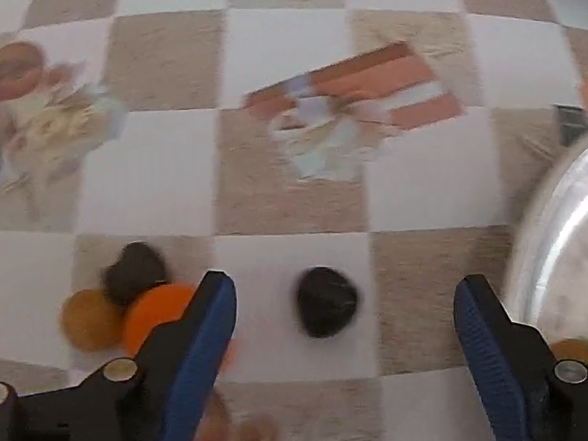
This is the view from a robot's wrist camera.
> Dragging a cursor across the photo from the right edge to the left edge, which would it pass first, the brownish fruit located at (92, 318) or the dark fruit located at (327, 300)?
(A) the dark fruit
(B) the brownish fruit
(A)
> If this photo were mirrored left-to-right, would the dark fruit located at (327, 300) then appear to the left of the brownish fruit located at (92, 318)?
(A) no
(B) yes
(B)
